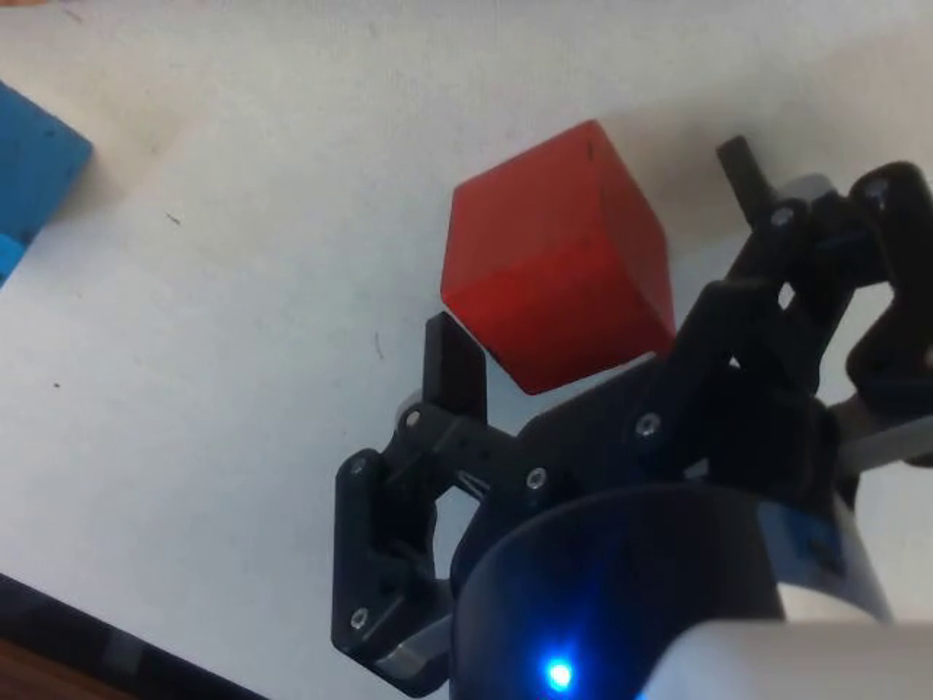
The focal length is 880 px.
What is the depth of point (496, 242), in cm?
24.0
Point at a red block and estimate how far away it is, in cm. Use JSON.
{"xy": [556, 263], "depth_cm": 22.6}
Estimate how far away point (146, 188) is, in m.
0.282
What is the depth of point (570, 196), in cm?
23.4
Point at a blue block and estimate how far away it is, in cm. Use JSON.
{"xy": [44, 153], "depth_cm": 25.8}
